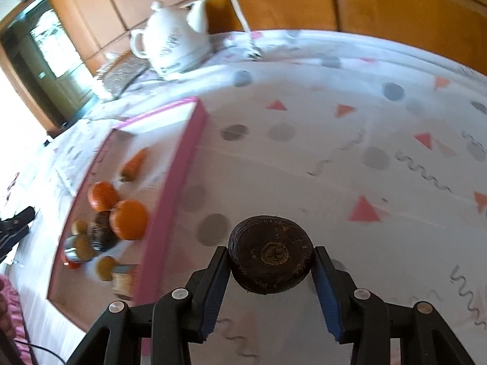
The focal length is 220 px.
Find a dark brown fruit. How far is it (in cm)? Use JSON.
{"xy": [271, 255], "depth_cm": 10.7}
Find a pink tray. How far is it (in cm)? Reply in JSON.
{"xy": [170, 129], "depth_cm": 28.7}
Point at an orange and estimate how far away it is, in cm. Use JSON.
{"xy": [128, 218], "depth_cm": 17.5}
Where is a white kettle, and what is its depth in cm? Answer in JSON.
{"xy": [174, 38], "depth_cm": 34.5}
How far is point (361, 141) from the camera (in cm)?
21.4
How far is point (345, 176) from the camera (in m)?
0.19
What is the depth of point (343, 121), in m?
0.23
